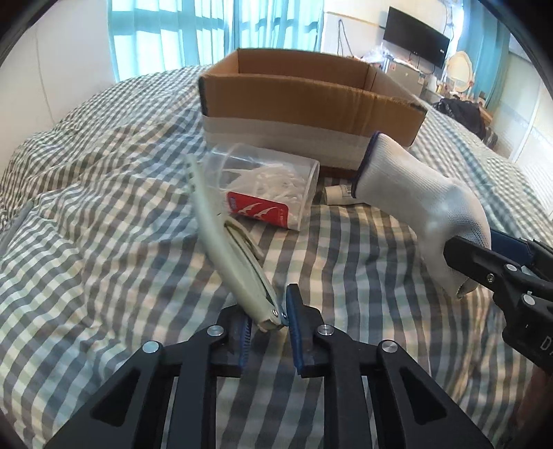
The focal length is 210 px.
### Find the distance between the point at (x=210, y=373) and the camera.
About 5.8 cm

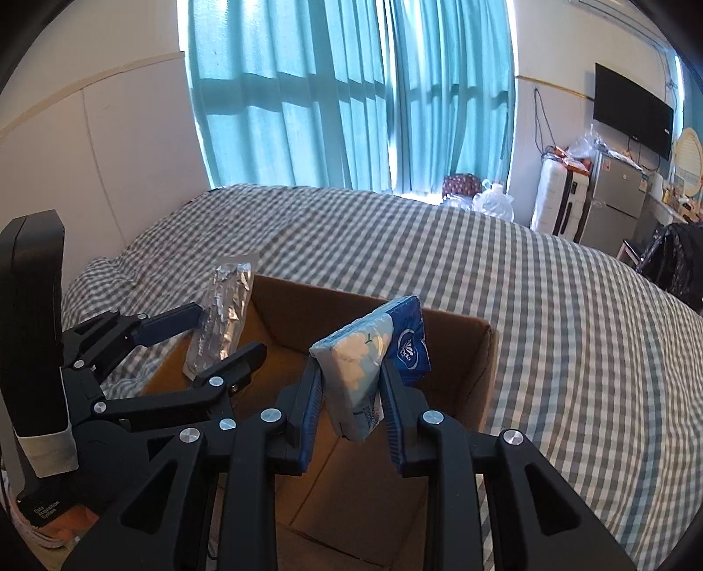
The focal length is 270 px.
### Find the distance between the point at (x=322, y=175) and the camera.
About 129.5 cm

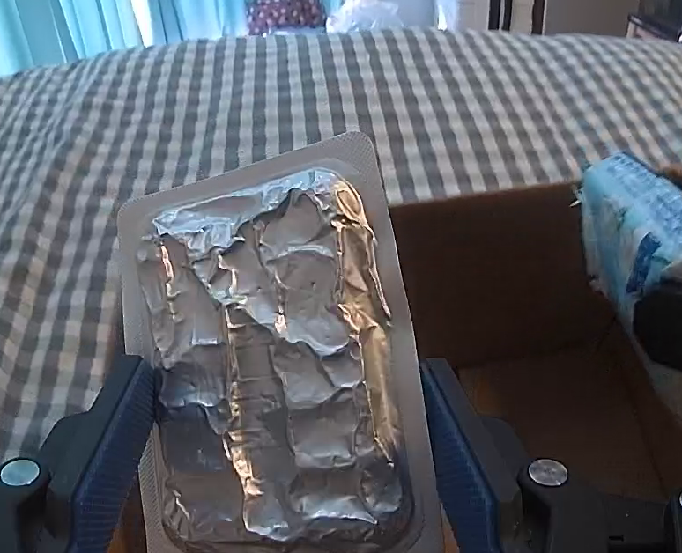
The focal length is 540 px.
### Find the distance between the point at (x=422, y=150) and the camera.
About 35.5 cm

